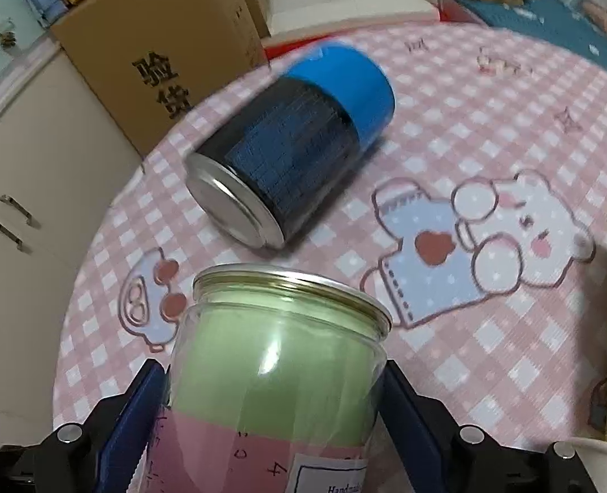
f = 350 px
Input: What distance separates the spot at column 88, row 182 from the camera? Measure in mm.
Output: Measured from the camera, the spot at column 88, row 182 is 794 millimetres away.
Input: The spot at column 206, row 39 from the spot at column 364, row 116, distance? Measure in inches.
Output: The direct distance between the spot at column 206, row 39 and the spot at column 364, row 116 works out to 29.8 inches.
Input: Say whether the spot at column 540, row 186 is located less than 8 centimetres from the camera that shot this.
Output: no
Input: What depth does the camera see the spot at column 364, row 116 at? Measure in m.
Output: From the lens, the spot at column 364, row 116 is about 0.167 metres away.
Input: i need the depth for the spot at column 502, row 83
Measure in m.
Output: From the viewpoint of this photo, the spot at column 502, row 83 is 0.224 metres away.
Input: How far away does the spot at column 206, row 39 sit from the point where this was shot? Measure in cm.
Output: The spot at column 206, row 39 appears at a camera distance of 72.4 centimetres.
